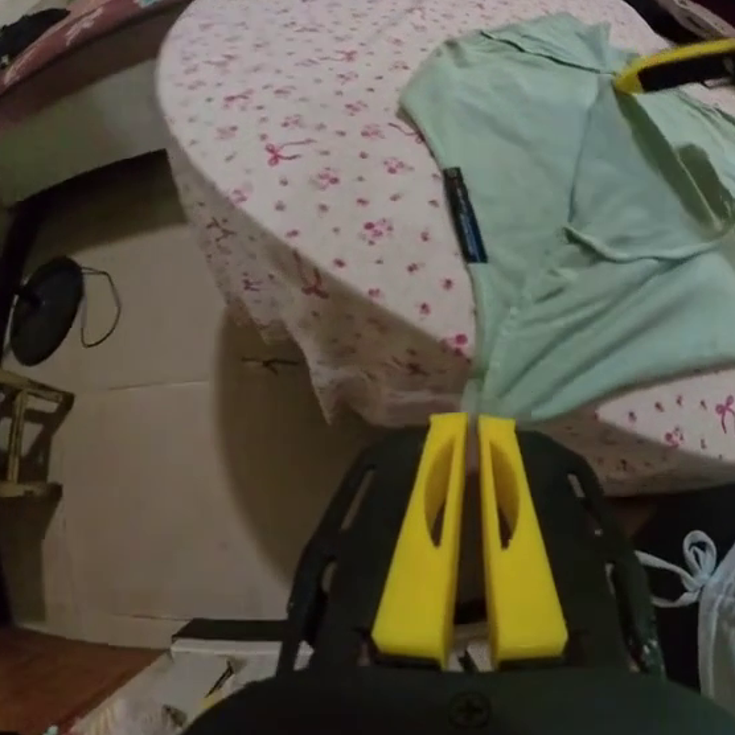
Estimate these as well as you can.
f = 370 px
From the lens, the surface at (331, 198) is about 24.3 cm away.
Along the camera's viewing axis, the surface at (537, 309) is 21.1 cm out.
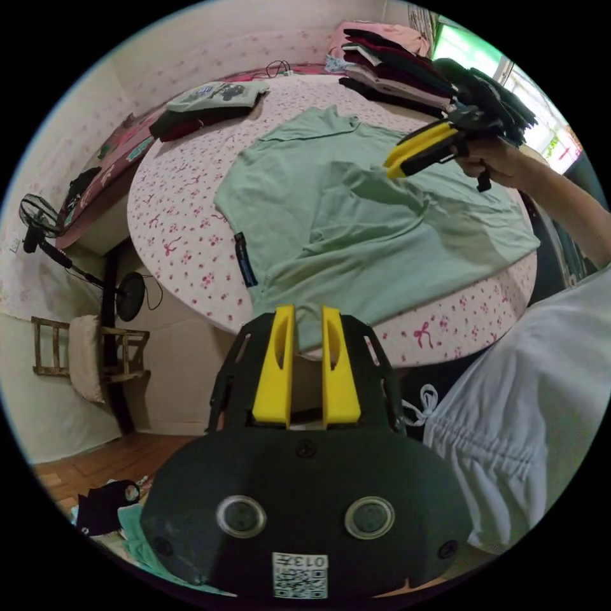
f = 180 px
From the lens, the surface at (307, 162) is about 24.9 cm away.
Along the camera's viewing axis, the surface at (351, 219) is 22.8 cm out.
